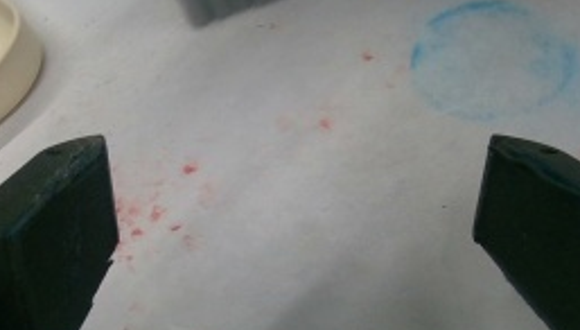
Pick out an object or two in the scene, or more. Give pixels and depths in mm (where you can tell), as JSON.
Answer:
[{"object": "crumbs", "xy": [161, 206], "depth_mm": 153}, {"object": "faint blue ring", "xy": [490, 59]}]

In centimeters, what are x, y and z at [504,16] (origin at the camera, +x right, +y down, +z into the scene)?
(6.8, -4.7, 16.1)

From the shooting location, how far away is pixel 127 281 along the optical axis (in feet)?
0.46

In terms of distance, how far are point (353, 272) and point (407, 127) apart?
0.155 feet

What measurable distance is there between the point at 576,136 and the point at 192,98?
12.0 cm

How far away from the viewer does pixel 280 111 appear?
162 millimetres

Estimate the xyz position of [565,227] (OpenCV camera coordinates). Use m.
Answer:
(0.043, 0.010, 0.077)

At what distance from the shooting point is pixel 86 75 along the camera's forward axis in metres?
0.20

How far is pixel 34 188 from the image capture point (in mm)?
78

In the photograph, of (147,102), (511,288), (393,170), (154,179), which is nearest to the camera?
(511,288)

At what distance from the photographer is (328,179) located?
14.3 cm

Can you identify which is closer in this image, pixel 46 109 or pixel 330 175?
pixel 330 175

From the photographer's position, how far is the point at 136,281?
14.0 cm

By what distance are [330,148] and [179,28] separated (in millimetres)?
92

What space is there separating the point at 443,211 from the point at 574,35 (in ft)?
0.23

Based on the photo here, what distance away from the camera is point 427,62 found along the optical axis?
0.519 feet

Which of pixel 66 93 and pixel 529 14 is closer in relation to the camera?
pixel 529 14

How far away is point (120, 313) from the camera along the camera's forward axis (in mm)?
135
